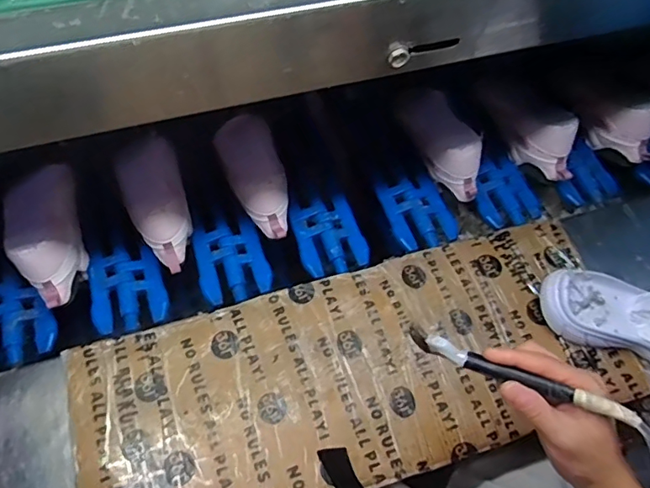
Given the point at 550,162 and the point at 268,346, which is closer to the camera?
the point at 268,346

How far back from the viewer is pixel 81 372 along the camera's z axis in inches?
22.12

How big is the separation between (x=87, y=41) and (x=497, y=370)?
0.382 m

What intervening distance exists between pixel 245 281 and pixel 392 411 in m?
0.247

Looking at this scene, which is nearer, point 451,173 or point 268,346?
point 268,346

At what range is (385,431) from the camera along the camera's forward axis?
57.7 cm

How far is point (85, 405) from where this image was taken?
548 mm

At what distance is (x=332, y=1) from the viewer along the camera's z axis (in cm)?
33.5

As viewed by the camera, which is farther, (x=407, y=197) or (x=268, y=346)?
(x=407, y=197)

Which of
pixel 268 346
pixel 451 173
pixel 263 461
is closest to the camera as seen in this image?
pixel 263 461

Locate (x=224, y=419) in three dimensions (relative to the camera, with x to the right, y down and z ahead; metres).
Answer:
(-0.111, 0.193, 0.562)

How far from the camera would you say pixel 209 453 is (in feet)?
1.795

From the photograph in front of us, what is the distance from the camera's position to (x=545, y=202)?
885 mm

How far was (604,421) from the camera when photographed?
412 millimetres

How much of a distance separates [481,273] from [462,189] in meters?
0.127

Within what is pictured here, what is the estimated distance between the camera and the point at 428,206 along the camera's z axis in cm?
76.2

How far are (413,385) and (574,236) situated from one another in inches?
12.96

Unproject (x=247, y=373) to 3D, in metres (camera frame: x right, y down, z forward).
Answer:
(-0.089, 0.148, 0.586)

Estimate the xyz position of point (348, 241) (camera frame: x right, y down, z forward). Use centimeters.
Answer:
(3.2, -0.3, 71.3)

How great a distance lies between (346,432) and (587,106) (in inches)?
24.46

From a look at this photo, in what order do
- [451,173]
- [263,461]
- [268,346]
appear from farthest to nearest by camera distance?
[451,173] > [268,346] > [263,461]

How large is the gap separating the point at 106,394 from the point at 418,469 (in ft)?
1.147

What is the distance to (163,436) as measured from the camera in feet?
1.799
